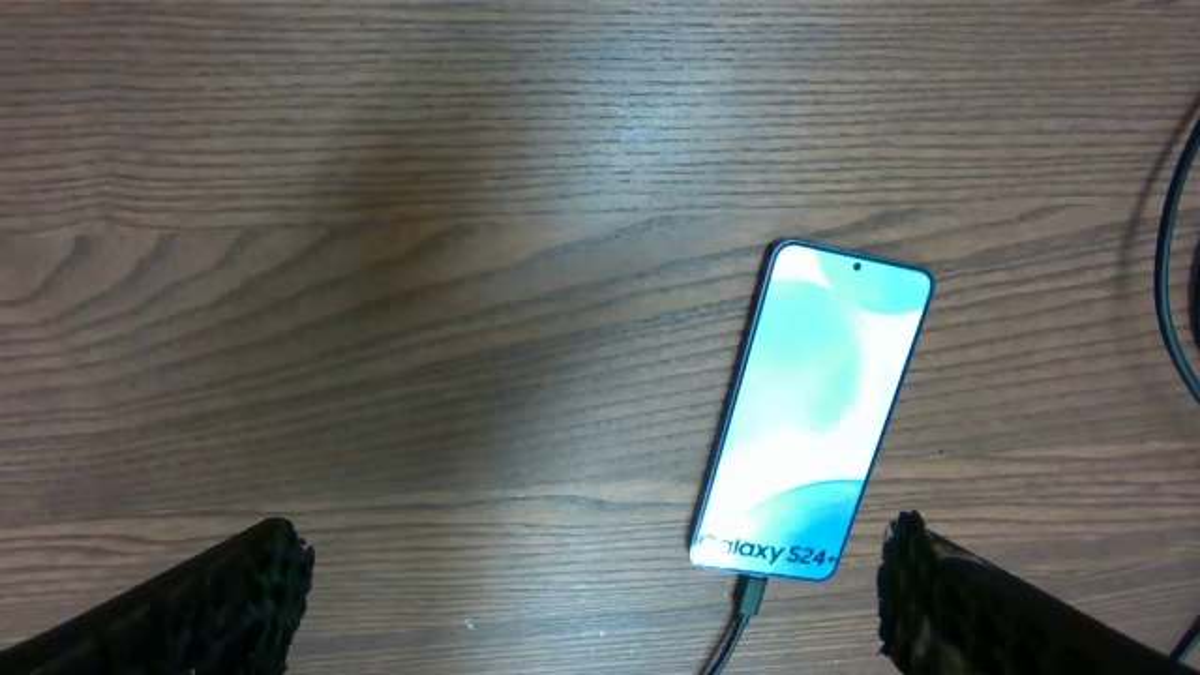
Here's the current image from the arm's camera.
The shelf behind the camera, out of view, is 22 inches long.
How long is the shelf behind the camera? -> 22 inches
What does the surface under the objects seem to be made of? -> It seems to be wood, or a laminate with a wood-grain look.
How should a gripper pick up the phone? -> Gently, by its long side edges.
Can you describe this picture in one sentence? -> A phone-like device with a bright blue and white screen and a cable plugged into its bottom edge lies on a brown wood-grain surface, with two dark gripper fingers at the lower edge and more dark cable at the right.
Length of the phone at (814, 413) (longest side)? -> 15.8 centimetres
